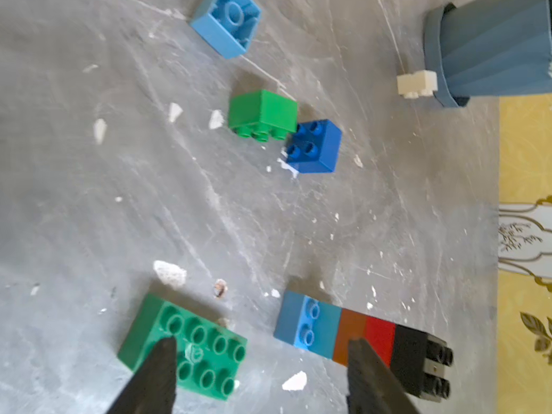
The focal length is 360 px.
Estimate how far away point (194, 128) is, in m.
0.213
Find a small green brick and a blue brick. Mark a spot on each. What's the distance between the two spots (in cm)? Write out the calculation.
Small green brick: at (263, 114), depth: about 21.0 cm
Blue brick: at (228, 16), depth: about 21.9 cm
Difference in the image plane: about 6.1 cm
Depth difference = 21.9 - 21.0 = 0.9 cm
Total distance = sqrt(difference in the image plane^2 + depth difference^2) = sqrt(6.1^2 + 0.9^2) = 6.2 cm
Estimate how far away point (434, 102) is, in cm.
47.6
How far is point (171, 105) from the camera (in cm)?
20.4
